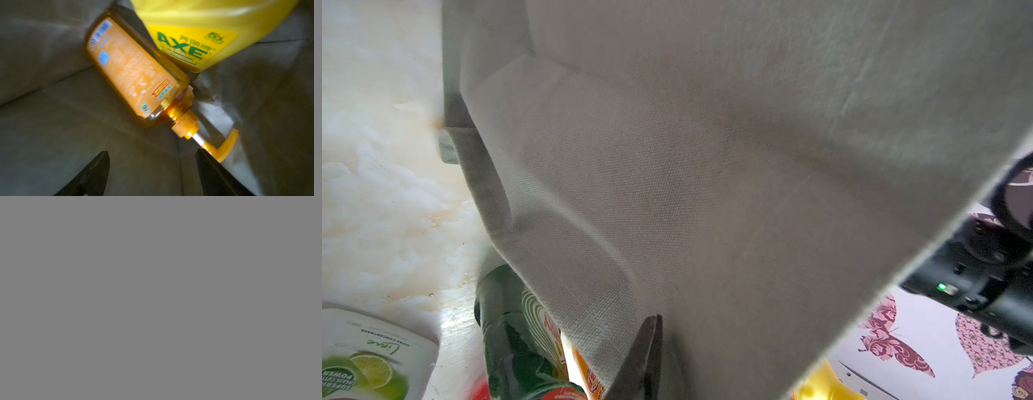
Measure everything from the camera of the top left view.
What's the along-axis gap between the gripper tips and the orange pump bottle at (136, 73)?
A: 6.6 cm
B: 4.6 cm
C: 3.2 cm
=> A
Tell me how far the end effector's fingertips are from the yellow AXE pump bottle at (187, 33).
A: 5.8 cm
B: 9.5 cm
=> B
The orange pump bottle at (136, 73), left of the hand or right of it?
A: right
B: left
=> B
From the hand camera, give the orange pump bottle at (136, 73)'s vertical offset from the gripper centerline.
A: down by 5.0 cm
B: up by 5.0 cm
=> B
